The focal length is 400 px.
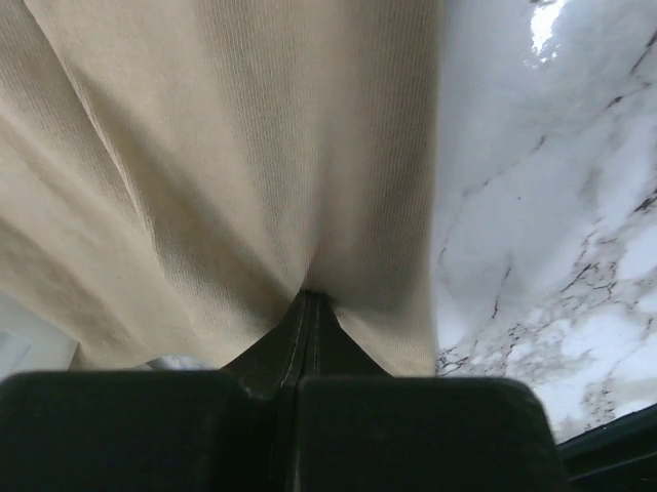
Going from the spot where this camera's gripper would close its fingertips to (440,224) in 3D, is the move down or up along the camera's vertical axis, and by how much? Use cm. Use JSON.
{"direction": "up", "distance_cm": 2.6}

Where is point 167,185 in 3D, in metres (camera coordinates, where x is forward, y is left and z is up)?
(0.114, 0.046, 0.019)

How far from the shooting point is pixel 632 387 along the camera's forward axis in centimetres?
14.6

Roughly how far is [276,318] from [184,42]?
0.10m

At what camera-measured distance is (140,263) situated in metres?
0.14

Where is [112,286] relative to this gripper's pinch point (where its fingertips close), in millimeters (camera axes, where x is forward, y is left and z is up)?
(7, 79, 5)

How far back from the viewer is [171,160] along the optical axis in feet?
0.35

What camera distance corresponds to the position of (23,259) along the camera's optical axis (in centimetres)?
14.3

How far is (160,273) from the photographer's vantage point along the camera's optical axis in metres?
0.14

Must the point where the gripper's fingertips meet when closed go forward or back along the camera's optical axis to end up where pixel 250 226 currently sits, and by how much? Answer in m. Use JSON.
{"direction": "back", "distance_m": 0.028}

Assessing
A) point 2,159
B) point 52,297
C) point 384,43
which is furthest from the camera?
point 52,297

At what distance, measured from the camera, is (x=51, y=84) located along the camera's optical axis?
0.307 ft

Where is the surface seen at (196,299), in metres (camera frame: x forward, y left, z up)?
(0.148, 0.050, -0.018)

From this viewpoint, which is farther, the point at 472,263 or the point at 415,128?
the point at 472,263

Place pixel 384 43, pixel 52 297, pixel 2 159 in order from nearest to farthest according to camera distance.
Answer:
pixel 384 43 → pixel 2 159 → pixel 52 297

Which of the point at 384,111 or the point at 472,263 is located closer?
the point at 384,111

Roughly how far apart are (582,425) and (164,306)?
18.8 cm

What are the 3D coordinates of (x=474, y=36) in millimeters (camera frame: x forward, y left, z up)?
(75, -27, 40)

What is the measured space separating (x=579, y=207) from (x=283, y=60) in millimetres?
77

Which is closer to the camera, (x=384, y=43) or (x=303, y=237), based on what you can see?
(x=384, y=43)

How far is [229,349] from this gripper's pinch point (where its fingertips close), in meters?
0.05

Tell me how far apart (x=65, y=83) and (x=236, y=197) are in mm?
48

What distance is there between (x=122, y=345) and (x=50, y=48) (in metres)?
0.15

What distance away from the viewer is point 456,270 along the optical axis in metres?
0.12

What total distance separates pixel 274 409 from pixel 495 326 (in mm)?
111

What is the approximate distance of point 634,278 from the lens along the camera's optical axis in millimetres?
108

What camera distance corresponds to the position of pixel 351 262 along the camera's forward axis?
0.405 feet
